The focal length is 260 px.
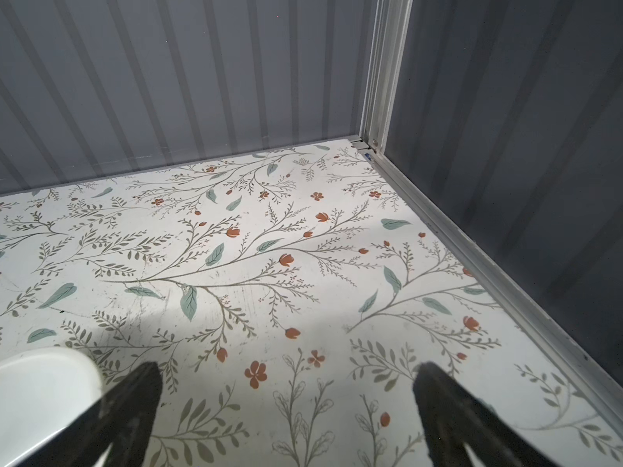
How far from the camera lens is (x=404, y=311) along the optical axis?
232mm

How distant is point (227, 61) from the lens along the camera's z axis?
36.8cm

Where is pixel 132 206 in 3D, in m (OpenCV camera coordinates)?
(-0.238, -0.033, 0.326)

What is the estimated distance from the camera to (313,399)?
18.3cm

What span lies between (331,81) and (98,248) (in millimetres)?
405

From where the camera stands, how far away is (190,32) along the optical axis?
0.334 m

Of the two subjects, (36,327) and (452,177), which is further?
(452,177)

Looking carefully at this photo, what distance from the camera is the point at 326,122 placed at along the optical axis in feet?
1.568

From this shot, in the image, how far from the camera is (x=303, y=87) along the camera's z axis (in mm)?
426

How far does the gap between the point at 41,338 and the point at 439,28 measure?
518 millimetres

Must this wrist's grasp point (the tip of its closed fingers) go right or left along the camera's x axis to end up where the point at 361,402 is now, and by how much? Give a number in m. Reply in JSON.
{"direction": "right", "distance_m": 0.042}

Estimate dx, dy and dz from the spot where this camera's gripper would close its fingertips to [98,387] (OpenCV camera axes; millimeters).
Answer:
(-96, 24, 28)

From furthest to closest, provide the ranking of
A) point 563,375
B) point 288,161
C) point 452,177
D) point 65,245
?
point 288,161
point 452,177
point 65,245
point 563,375

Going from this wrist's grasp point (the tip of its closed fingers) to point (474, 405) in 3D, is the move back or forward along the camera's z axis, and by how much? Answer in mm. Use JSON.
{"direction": "back", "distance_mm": 18}

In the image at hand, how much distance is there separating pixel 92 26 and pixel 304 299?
0.404 m

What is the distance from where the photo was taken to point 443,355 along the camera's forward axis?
0.680ft

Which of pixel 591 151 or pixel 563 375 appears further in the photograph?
pixel 591 151

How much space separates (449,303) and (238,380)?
18.3 centimetres

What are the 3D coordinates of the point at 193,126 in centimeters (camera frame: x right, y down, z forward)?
(-19.5, -16.4, 40.8)

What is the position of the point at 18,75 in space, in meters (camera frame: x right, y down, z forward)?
(-0.380, -0.192, 0.300)

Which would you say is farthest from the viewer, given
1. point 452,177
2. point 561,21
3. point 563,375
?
point 452,177

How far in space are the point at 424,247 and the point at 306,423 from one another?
19.2cm

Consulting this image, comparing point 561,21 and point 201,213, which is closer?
point 561,21

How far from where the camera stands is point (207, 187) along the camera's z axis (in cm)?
35.7

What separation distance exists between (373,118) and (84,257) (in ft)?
1.547

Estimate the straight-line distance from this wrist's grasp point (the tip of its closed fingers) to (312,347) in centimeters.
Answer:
11.9

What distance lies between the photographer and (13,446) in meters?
0.144
